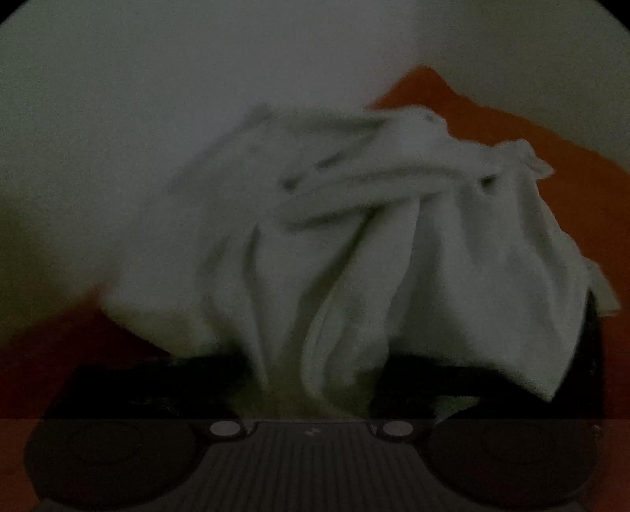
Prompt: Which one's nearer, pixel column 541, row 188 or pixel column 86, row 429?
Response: Pixel column 86, row 429

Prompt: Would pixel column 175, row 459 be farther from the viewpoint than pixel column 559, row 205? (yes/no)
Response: No

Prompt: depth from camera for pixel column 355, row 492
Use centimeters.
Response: 4.1 centimetres

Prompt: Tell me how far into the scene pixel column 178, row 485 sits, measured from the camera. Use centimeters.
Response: 3.9 centimetres

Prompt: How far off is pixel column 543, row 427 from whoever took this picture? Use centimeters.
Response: 4.8 centimetres

